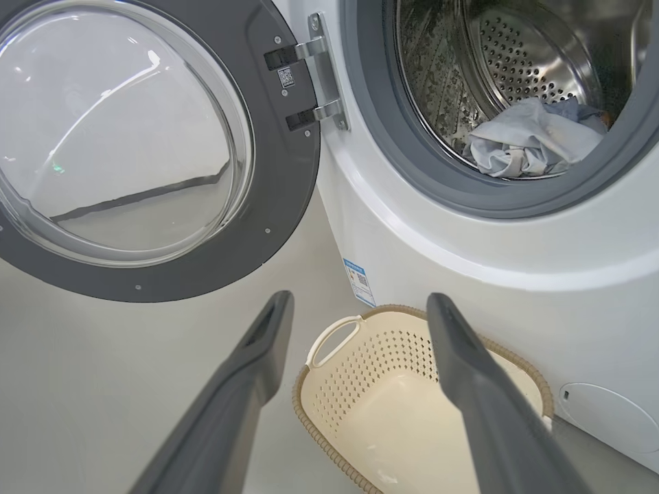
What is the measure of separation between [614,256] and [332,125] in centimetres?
34.8

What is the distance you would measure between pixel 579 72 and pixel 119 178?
2.065 feet

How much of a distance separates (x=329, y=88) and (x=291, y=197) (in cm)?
14.8

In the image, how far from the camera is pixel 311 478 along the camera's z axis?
441 mm

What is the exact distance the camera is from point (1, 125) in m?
0.329

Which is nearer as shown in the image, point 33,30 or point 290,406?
point 33,30

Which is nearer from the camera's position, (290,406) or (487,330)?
(487,330)

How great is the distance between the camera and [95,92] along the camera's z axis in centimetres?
33.0

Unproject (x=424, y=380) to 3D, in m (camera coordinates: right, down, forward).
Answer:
(0.150, 0.209, 0.515)

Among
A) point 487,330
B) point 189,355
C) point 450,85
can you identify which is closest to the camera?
point 487,330

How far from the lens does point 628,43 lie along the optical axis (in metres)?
0.402

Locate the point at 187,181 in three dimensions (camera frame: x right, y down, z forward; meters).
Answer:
(-0.163, -0.076, 0.397)

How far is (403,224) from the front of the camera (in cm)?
45.1

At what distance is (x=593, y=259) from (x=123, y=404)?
784 millimetres

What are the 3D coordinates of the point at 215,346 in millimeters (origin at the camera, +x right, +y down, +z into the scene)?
(-236, 209, 711)

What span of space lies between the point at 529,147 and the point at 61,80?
18.86 inches

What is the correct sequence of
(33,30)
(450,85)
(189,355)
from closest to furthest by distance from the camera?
(33,30) < (450,85) < (189,355)

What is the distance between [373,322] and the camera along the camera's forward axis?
0.500m

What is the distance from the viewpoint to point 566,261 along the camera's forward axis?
0.969 feet

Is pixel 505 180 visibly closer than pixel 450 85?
Yes

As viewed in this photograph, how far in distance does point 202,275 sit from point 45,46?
305 millimetres

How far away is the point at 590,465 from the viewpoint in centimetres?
35.3

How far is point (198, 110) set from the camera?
1.200 ft
